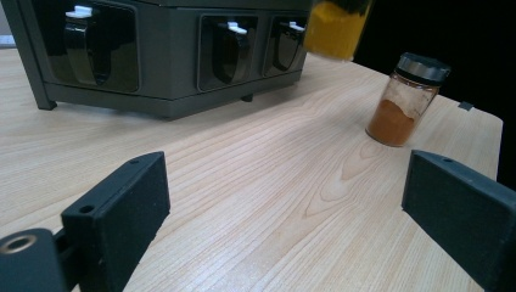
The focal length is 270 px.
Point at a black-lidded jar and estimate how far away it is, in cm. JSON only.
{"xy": [408, 100], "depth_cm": 31.7}
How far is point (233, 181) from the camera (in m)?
0.256
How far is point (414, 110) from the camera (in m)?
0.323
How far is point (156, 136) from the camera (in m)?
0.293
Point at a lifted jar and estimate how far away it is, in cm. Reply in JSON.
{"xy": [336, 27], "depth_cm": 26.0}
